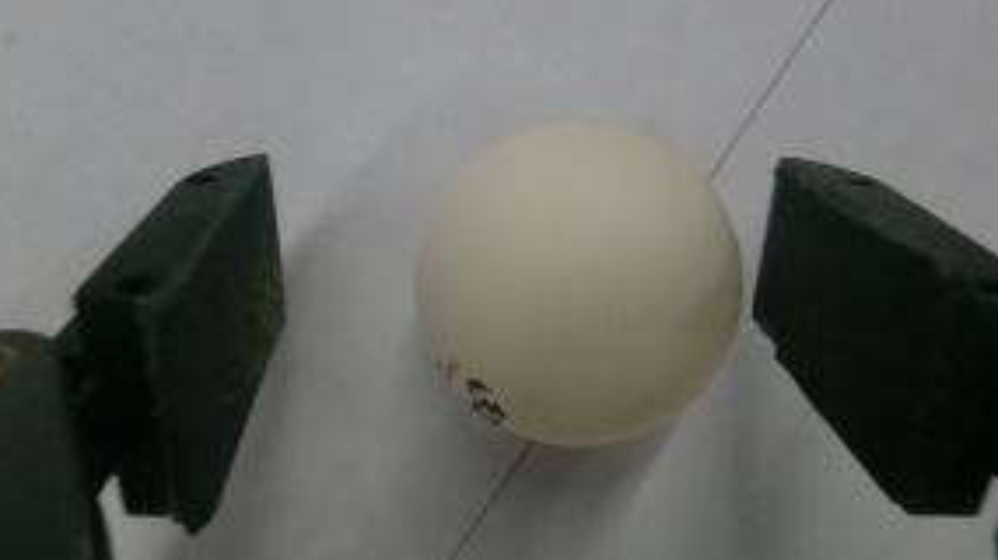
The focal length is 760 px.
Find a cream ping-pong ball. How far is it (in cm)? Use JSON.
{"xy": [579, 285], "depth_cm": 7.7}
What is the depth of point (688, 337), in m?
0.083
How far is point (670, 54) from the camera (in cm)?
12.8
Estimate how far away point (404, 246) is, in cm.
11.5
